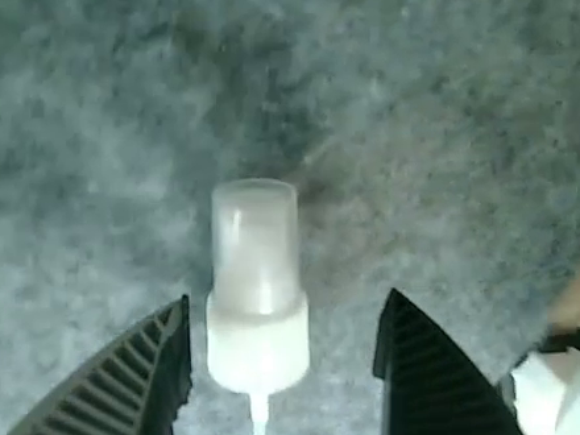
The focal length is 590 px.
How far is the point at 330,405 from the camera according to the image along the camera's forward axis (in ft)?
0.54

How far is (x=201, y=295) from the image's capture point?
138 mm

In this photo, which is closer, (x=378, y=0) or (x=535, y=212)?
(x=378, y=0)

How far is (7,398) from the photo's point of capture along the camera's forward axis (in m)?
0.13

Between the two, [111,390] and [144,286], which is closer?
[111,390]

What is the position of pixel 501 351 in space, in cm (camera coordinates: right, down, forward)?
(6.2, 3.9, 17.6)

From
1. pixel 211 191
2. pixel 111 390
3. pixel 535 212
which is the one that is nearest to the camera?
pixel 111 390

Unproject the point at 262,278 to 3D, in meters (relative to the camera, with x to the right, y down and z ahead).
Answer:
(-0.005, 0.012, 0.120)

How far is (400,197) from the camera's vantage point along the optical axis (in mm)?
145

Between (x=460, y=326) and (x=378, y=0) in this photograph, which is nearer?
(x=378, y=0)

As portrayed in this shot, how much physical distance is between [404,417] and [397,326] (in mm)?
25

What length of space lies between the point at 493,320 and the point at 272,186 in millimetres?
83

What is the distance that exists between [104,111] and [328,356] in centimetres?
8.6

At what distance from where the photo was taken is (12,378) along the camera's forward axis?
0.428 ft

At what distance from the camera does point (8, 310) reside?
0.405ft

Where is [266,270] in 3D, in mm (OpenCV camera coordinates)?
(-5, 11, 120)

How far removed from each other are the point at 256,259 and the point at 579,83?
0.09 meters

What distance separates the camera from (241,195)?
12.2 cm

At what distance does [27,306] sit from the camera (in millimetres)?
125

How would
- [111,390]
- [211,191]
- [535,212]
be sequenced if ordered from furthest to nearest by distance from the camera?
[535,212]
[211,191]
[111,390]

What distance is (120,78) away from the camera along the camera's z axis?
112mm

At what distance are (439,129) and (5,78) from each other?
93 millimetres

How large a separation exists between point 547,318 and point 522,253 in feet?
0.09
